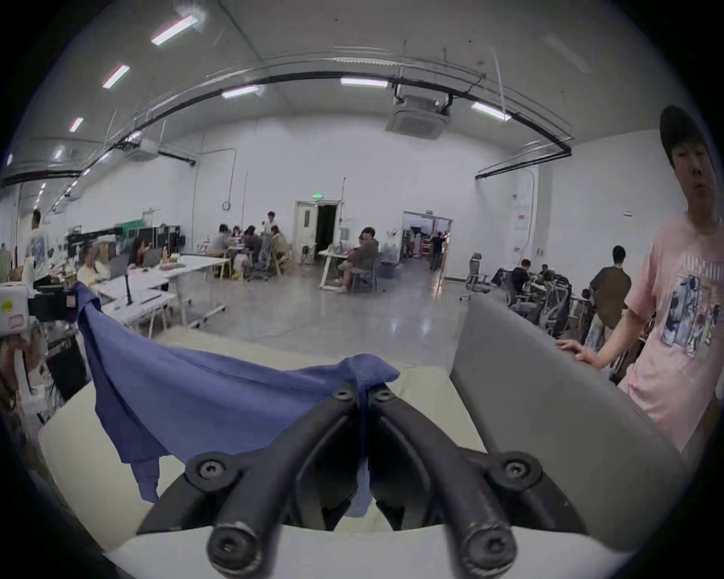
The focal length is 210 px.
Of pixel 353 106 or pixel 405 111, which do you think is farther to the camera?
pixel 353 106

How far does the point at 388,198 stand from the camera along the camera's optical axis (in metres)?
6.354

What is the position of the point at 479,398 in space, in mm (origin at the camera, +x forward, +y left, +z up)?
(806, -540, -499)

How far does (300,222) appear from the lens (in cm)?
658.8

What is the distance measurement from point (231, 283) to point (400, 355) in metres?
3.772

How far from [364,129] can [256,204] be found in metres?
4.348

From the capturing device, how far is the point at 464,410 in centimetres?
86.2

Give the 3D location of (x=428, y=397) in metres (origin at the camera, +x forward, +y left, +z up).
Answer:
(0.964, -0.337, -0.545)

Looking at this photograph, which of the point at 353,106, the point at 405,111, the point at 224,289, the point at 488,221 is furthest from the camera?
the point at 488,221

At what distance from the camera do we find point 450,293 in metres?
5.441

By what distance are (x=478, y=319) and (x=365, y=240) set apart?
3.314 metres

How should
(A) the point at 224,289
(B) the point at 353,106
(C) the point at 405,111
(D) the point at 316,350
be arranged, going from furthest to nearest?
(B) the point at 353,106 → (A) the point at 224,289 → (C) the point at 405,111 → (D) the point at 316,350

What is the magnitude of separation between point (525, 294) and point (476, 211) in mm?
4109

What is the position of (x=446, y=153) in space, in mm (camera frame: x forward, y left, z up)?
(5869, -2815, 4552)

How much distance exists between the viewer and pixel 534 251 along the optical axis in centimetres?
540.3

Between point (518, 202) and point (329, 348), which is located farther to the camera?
point (518, 202)

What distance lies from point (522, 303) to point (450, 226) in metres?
4.147

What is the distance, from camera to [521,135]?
4.275 metres

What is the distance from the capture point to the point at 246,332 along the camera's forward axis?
227.2cm

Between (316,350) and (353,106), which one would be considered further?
(353,106)

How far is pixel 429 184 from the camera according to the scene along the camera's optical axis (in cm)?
619.4

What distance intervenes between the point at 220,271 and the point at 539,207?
9.354m

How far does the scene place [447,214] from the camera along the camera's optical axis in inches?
253.59
